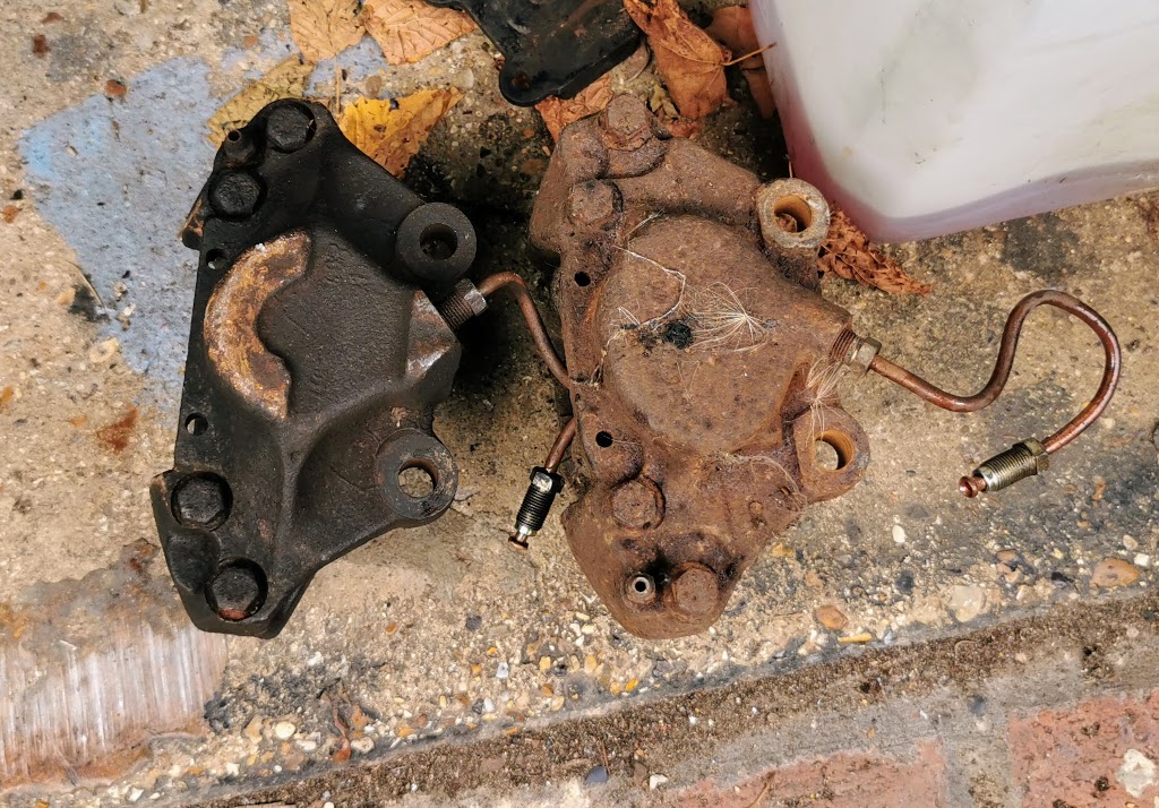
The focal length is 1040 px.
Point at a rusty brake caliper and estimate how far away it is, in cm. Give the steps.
Pixel: (709, 370)
Edges: (625, 96), (760, 551)
Size in pixels = sqrt((760 - 625)^2 + (551 - 96)^2) = 475 px
Physical size: about 14.9 cm
Distance from the camera = focal length * physical size / size in pixels = 1040 * 14.9 / 475 = 32.6 cm
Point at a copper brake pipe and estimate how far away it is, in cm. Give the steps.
Pixel: (1009, 364)
Edges: (869, 369), (1122, 354)
Size in pixels = sqrt((1122 - 869)^2 + (369 - 354)^2) = 253 px
Physical size: about 8.4 cm
Distance from the camera = focal length * physical size / size in pixels = 1040 * 8.4 / 253 = 34.5 cm
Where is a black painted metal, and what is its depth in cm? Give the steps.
Pixel: (333, 369)
Edges: (258, 633), (328, 113)
Size in pixels = sqrt((328 - 258)^2 + (633 - 113)^2) = 525 px
Physical size: about 17.0 cm
Distance from the camera = focal length * physical size / size in pixels = 1040 * 17.0 / 525 = 33.7 cm
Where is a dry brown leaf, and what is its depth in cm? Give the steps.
Pixel: (396, 126)
Edges: (351, 142), (462, 97)
Size in pixels = sqrt((462 - 351)^2 + (142 - 97)^2) = 120 px
Physical size: about 4.6 cm
Distance from the camera = focal length * physical size / size in pixels = 1040 * 4.6 / 120 = 39.9 cm
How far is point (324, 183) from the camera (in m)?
0.349
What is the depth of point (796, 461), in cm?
32.7
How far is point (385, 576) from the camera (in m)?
0.393
